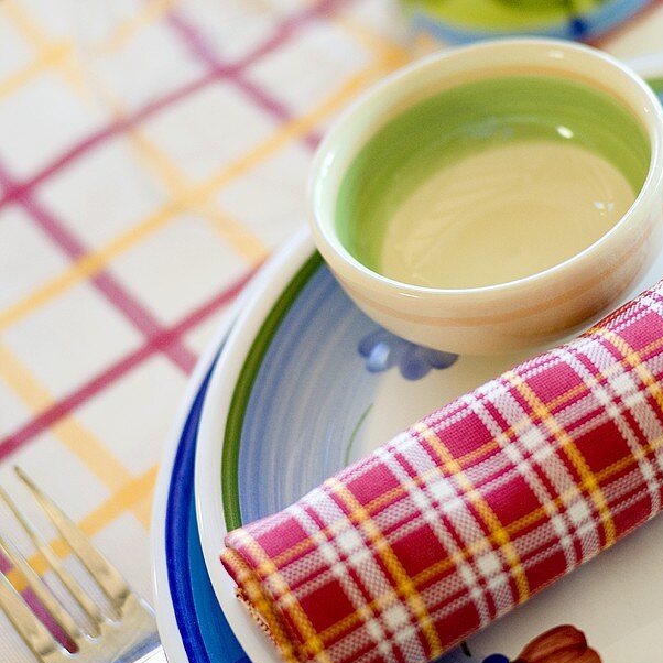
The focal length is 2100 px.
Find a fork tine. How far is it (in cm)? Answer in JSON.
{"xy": [80, 546], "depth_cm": 57.6}
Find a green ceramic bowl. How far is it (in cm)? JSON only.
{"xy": [491, 195], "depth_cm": 59.8}
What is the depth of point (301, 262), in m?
0.593
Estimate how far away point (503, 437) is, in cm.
51.4
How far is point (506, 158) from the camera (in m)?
0.604
